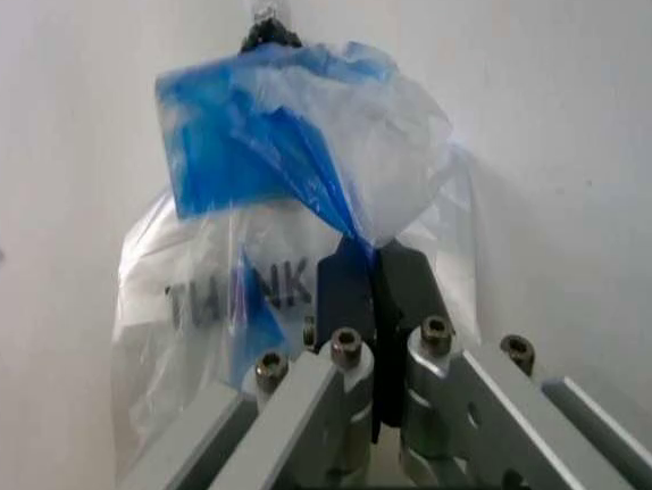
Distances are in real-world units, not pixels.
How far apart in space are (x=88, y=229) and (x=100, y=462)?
25.1cm

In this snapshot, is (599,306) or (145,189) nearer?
(599,306)

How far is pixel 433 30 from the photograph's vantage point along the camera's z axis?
289mm

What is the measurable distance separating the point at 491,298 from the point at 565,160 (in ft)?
0.31

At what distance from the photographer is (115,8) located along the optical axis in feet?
1.33

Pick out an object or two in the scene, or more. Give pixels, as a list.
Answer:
- bag [294,148]

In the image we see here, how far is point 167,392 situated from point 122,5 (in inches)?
12.51

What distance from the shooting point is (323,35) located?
0.32 metres

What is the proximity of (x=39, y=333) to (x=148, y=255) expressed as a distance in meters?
0.34

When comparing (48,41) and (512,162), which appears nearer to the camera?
(512,162)

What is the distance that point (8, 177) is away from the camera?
1.684 feet

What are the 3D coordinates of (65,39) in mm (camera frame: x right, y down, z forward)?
(-316, -187, 439)

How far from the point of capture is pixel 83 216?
0.47m

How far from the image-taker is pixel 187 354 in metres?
0.34

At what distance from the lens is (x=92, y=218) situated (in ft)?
1.51

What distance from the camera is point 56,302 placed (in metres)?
0.51

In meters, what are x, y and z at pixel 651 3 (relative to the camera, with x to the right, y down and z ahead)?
(0.214, -0.119, 0.239)

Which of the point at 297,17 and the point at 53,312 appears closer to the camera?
the point at 297,17
